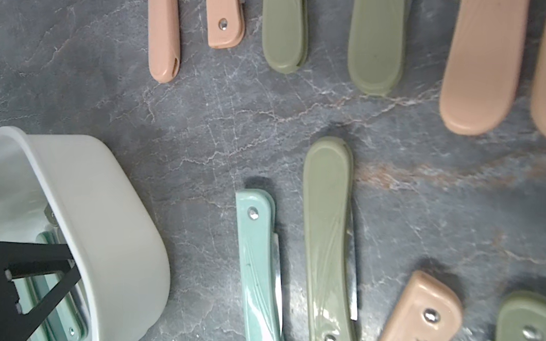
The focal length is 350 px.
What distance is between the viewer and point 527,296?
13.6 centimetres

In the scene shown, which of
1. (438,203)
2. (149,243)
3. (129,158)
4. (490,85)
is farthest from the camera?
(129,158)

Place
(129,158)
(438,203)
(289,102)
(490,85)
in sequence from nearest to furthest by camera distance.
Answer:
(490,85) → (438,203) → (289,102) → (129,158)

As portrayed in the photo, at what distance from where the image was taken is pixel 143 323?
21.6 cm

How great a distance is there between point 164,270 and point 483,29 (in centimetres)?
20.8

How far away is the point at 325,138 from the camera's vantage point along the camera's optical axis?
16.1 centimetres

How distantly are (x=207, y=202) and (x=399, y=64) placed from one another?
0.431ft

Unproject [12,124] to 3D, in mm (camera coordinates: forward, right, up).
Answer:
(340, -276, 45)

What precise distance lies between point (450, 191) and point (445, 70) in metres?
0.04

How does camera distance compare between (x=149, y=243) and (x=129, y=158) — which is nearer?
(x=149, y=243)

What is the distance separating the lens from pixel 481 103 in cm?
12.7

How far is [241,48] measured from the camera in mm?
185

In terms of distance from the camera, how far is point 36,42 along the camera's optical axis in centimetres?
29.5

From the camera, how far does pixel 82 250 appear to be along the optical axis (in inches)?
7.04

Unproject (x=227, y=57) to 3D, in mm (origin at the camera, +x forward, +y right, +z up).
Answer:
(190, -26, 61)

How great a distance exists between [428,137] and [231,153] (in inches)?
4.04

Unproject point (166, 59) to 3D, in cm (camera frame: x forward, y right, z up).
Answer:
(20.1, -6.6, 6.3)

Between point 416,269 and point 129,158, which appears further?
point 129,158

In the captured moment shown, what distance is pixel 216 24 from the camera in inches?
7.10

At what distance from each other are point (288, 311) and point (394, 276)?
0.202 ft

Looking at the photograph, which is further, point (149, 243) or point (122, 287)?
point (149, 243)

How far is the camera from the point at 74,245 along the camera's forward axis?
0.581ft

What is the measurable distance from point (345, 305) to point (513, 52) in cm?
11.7
